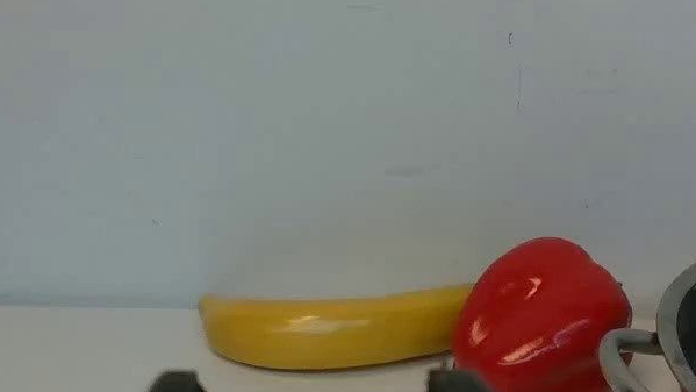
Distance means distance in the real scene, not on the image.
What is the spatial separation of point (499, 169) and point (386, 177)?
0.062 m

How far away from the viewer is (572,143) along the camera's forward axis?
22.88 inches

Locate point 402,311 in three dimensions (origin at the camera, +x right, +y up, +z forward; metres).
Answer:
(0.028, -0.060, 0.545)

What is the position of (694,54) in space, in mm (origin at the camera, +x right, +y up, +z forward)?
(182, 75, 564)

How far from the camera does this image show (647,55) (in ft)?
1.846

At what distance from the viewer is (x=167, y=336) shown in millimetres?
586

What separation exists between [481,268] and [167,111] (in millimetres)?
200

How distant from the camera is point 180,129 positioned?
1.860ft

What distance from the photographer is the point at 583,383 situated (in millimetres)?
501

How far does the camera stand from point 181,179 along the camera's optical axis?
1.902 ft

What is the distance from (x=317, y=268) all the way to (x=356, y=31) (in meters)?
0.142

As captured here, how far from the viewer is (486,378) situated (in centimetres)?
49.0

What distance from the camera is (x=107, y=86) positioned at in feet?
1.824

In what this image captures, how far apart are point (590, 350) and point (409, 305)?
99 millimetres

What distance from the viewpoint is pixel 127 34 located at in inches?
21.39

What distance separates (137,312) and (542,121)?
25.6 cm

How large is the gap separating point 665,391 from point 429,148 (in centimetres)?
18.7

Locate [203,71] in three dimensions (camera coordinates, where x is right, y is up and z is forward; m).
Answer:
(-0.076, 0.066, 0.553)
